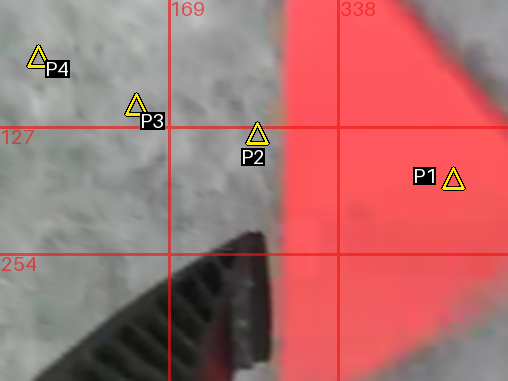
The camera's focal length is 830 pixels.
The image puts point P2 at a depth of 142 mm.
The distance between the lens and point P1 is 134 mm.
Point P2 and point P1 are 34 mm apart.
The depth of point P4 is 143 mm.
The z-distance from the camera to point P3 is 144 mm.
